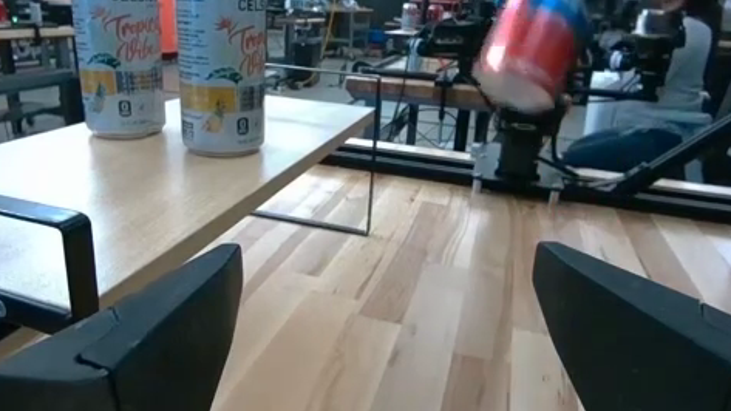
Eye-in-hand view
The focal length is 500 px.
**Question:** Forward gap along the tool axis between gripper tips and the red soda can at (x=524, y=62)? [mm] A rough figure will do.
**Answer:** 297 mm

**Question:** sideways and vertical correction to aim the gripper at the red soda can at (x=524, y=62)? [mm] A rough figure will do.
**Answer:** Right: 125 mm, up: 9 mm

